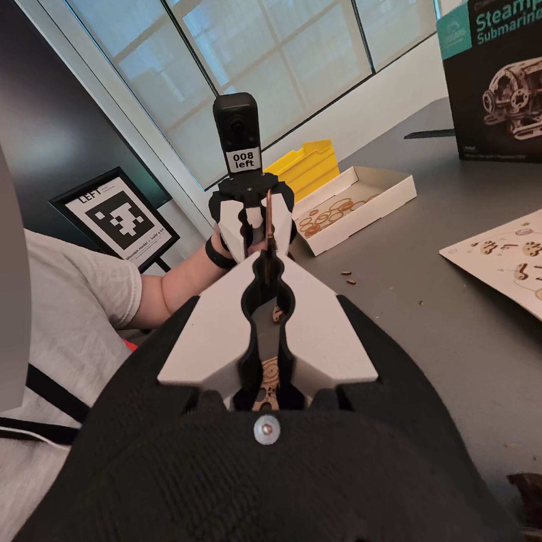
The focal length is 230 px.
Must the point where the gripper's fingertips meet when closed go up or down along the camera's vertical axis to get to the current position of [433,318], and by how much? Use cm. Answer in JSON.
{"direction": "down", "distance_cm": 5.2}

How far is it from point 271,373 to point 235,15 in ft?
10.372

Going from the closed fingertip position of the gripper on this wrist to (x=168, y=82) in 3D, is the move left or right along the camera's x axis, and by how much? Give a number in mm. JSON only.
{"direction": "left", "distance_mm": 1037}

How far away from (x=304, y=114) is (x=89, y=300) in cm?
292.1

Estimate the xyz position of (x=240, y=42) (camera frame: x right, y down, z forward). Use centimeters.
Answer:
(-29.7, -223.3, 222.5)

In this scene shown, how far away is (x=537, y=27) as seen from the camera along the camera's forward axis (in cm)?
19.1

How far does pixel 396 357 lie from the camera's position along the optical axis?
7.0 centimetres

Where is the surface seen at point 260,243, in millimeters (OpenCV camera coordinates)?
(-13, -34, 281)

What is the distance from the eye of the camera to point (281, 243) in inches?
7.74

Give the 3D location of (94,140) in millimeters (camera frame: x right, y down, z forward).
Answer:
(-899, -665, 1160)

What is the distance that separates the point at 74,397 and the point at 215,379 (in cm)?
29.7

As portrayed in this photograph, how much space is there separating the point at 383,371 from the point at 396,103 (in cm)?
337.1

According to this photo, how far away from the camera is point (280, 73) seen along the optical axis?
236.2 cm

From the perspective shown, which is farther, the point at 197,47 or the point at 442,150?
the point at 197,47

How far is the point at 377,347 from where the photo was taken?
0.239 ft

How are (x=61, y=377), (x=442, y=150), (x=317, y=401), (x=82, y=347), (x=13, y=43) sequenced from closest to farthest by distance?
(x=317, y=401)
(x=61, y=377)
(x=82, y=347)
(x=442, y=150)
(x=13, y=43)

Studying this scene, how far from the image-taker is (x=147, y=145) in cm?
241.5

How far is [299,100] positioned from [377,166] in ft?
8.457

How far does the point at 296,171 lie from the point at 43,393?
48.7 cm

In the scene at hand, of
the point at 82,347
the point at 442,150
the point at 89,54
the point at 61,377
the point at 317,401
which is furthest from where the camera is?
the point at 89,54

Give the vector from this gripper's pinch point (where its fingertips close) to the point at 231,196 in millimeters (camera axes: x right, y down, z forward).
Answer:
(-44, -73, 108)

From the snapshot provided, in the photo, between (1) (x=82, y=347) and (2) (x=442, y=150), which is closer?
(1) (x=82, y=347)

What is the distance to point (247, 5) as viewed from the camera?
6.924ft

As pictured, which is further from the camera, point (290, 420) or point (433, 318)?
point (433, 318)

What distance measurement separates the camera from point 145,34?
212.5 cm

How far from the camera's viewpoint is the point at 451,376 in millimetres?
151

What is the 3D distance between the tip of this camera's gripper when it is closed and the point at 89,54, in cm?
319.7
